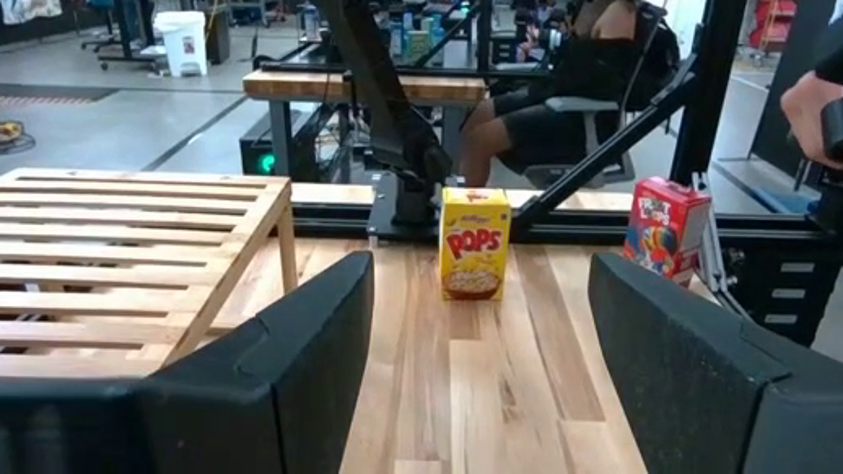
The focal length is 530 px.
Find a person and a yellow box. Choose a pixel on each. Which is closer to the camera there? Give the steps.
Person: pixel (593, 35), depth ≈ 175.7 cm
Yellow box: pixel (476, 243), depth ≈ 57.6 cm
Compare the depths: 57.6 < 175.7
Closer: yellow box
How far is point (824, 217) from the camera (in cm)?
75.4
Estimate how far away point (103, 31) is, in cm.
549.0
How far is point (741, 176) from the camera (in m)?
3.172
